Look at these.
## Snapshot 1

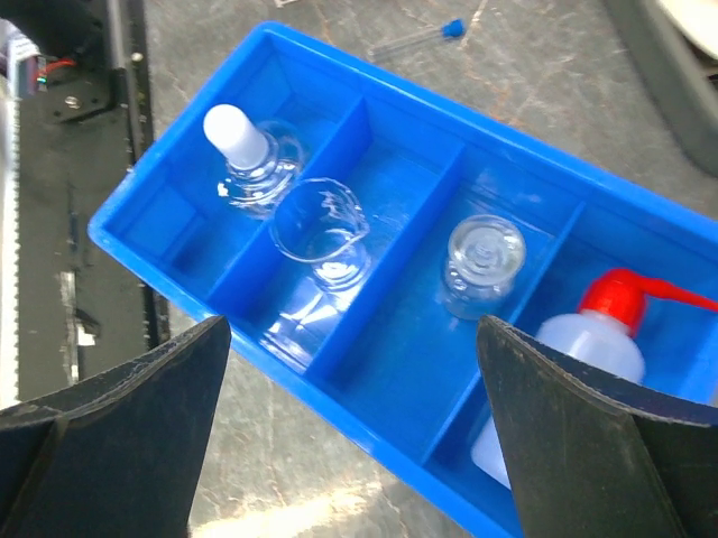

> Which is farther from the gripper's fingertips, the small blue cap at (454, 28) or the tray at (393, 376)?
small blue cap
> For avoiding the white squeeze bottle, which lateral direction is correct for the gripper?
left
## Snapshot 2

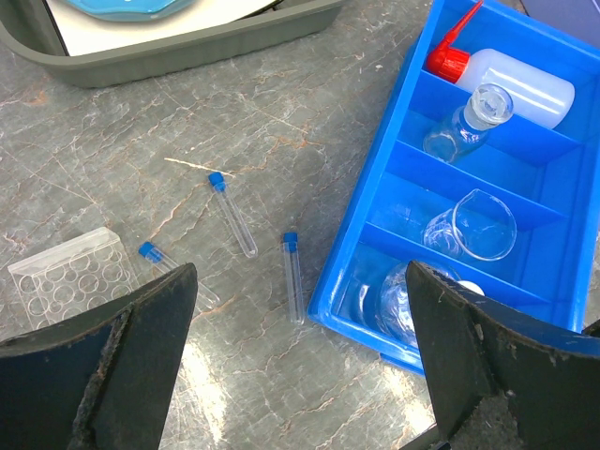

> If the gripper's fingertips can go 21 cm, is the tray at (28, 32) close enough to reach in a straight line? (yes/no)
no
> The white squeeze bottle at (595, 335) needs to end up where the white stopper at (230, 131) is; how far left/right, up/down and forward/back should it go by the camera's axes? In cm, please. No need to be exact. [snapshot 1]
left by 21, then up by 12, then forward by 2
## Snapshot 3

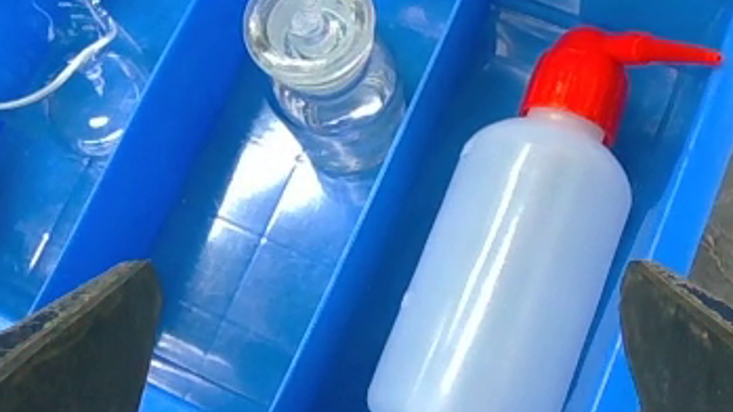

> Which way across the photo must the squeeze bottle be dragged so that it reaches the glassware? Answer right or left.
left
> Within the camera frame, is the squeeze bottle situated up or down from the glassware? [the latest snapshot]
down
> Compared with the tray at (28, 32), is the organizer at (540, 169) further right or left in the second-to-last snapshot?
right
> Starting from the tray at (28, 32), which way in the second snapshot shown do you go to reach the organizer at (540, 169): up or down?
down
